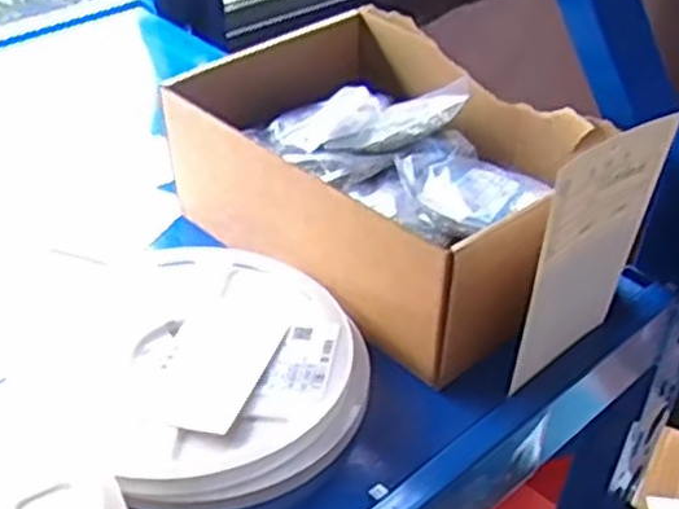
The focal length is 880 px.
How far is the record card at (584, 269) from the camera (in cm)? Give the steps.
Edge pixels: (614, 132), (514, 394)
Physical size ≈ 15.1 cm
Size in pixels = √((614 − 514)² + (394 − 132)²) = 280 px
Depth = focal length × physical size ÷ size in pixels = 880 × 15.1 ÷ 280 = 47.5 cm
